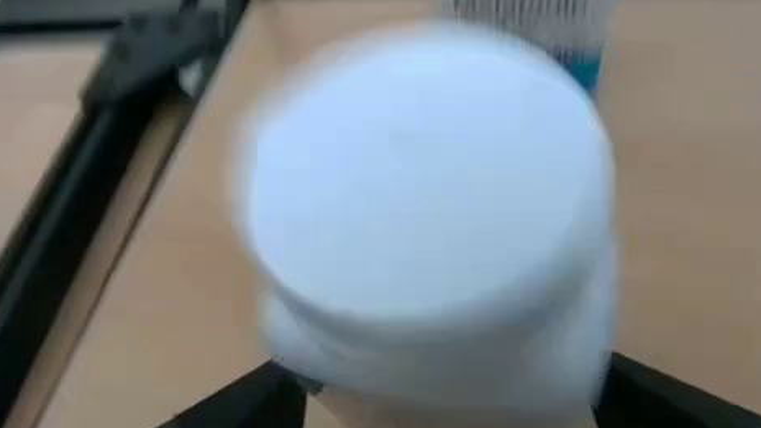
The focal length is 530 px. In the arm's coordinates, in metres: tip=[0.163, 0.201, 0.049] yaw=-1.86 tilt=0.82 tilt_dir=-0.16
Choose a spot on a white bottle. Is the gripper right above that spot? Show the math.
White bottle: pixel (430, 232)
Where the gripper would land: (442, 378)
Offset right in the image ~ 0.002 m
Offset up in the image ~ 0.000 m
Image right, in the arm's axes = (cos(yaw), sin(yaw)) = (cos(-1.86), sin(-1.86)) = (-0.285, -0.958)
Image up, in the arm's axes = (-sin(yaw), cos(yaw)) = (0.958, -0.285)
Move = offset right * image right + offset up * image up = 0.002 * (-0.285, -0.958) + 0.000 * (0.958, -0.285) = (-0.001, -0.002) m
Goal = tip + move = (0.163, 0.201) + (-0.001, -0.002) = (0.162, 0.199) m
Length of the move = sqrt((-0.001)**2 + (-0.002)**2) = 0.002 m
Lined up (within 0.02 m)? 0.002 < 0.02, so yes
